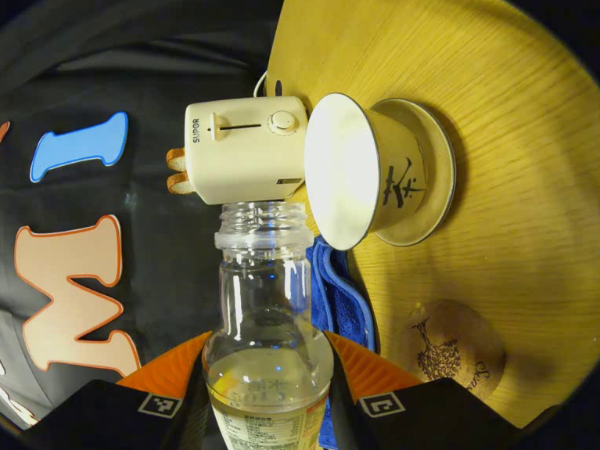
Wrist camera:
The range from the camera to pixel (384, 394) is 0.067 meters.
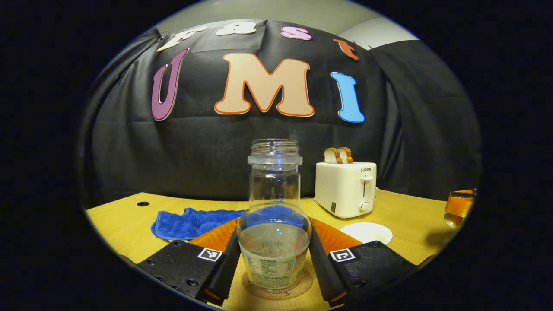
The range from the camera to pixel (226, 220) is 0.287 meters.
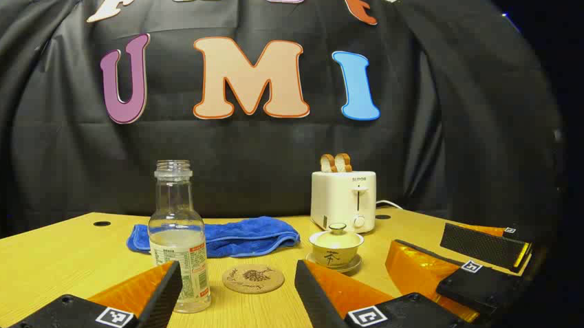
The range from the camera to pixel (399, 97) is 0.879 meters.
